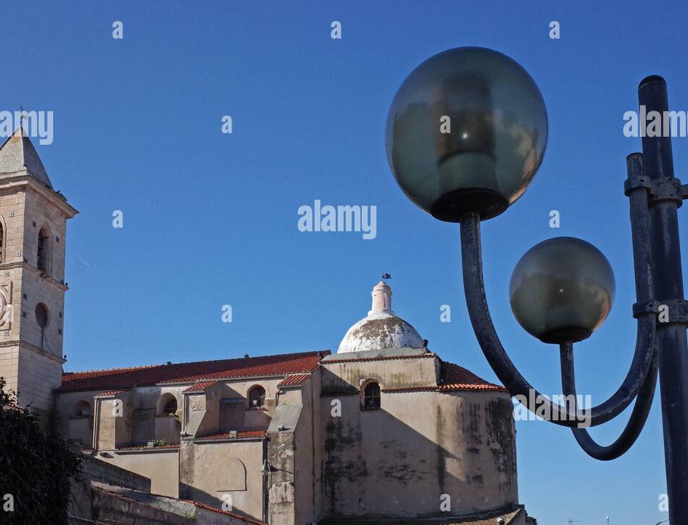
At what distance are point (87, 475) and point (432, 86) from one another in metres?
10.9

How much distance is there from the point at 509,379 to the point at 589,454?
0.96m

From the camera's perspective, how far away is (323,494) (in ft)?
111

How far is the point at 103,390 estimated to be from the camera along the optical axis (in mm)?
35824

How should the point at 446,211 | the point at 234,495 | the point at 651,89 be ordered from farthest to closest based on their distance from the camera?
1. the point at 234,495
2. the point at 651,89
3. the point at 446,211

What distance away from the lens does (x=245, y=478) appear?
31062 millimetres

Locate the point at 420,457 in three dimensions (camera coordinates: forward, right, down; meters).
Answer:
(33.50, 2.75, 7.02)

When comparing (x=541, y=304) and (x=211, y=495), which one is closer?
(x=541, y=304)

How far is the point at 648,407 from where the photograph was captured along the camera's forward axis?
10.7ft

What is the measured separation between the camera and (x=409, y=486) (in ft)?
109

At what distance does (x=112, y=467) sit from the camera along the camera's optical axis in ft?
88.7

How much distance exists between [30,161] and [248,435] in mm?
14830

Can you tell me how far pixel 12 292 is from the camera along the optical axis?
1391 inches

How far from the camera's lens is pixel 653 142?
3.36 m

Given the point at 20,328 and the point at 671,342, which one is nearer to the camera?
the point at 671,342

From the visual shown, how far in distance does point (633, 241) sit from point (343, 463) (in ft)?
105

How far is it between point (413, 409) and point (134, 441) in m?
10.6

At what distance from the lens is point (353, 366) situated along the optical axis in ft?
117

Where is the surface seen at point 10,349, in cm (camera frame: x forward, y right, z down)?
(3491, -1254, 327)

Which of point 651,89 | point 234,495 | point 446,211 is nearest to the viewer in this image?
point 446,211

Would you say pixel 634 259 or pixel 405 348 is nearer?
pixel 634 259

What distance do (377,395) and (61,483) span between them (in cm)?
2413

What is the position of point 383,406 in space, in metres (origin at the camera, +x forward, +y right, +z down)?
(34.66, 1.46, 5.38)
